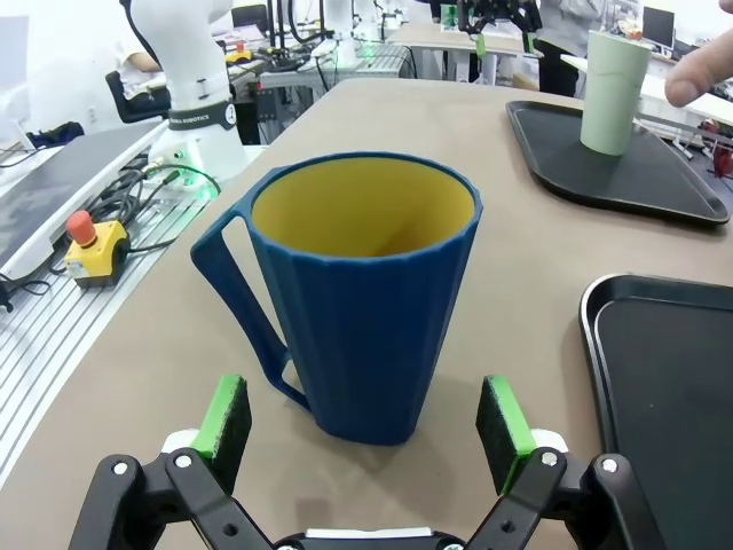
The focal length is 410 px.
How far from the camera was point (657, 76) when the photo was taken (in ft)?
8.961

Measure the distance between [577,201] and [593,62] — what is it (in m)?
0.215

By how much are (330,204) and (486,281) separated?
15.5 centimetres

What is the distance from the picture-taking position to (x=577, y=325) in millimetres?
249

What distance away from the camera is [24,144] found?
0.835 metres

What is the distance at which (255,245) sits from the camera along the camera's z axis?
123mm

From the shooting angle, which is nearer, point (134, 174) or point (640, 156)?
point (640, 156)

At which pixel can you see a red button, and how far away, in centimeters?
[86,236], 46.4 centimeters

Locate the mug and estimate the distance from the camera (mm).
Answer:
(367, 308), 118 mm

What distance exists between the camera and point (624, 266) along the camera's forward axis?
0.294m

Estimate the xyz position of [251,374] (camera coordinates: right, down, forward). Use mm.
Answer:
(-66, 51, 226)

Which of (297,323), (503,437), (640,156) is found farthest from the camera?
(640,156)

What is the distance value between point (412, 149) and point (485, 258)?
0.218m

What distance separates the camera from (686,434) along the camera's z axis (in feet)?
0.567

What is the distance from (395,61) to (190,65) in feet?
4.451

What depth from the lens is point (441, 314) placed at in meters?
0.134

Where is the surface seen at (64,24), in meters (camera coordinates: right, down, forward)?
(-2.110, -1.804, 1.882)

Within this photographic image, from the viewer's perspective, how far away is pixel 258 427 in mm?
198

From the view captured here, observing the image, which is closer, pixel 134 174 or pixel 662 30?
pixel 134 174
